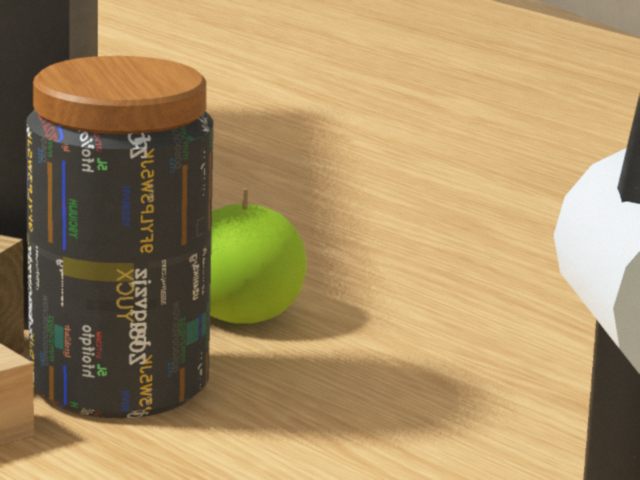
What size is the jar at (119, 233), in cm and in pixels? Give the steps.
Physical size ≈ 16.1 cm
Edge pixels: (119, 417), (120, 56)
Size in pixels = √((120 - 119)² + (417 - 56)²) = 361 px
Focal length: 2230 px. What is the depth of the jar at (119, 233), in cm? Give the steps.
Depth = focal length × physical size / size in pixels = 2230 × 16.1 / 361 = 99.5 cm
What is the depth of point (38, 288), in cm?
97.7
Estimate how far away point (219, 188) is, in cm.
129.1
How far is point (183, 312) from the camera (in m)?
0.975
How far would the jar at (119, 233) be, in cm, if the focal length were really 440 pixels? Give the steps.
Depth = focal length × physical size / size in pixels = 440 × 16.1 / 361 = 19.6 cm
